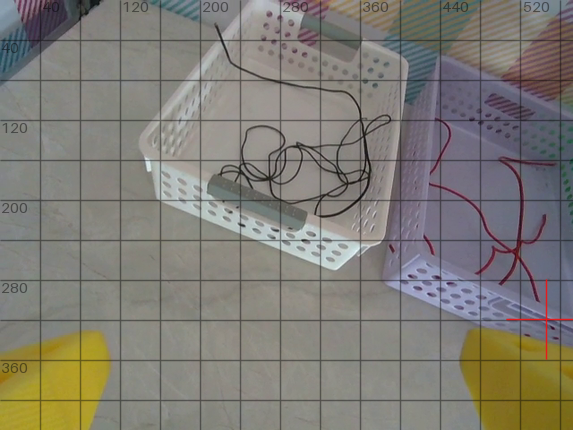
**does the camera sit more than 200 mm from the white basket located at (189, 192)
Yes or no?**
Yes.

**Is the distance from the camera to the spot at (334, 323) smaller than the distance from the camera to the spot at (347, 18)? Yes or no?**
Yes.

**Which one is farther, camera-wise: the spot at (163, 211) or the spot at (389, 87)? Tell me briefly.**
Probably the spot at (389, 87).

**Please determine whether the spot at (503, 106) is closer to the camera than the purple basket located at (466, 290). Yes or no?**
No.

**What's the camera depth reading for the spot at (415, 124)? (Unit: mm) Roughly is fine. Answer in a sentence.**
The spot at (415, 124) sits about 454 mm away.

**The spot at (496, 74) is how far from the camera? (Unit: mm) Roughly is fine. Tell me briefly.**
Maybe 492 mm.

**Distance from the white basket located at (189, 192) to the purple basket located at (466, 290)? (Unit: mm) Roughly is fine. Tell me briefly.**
About 255 mm apart.

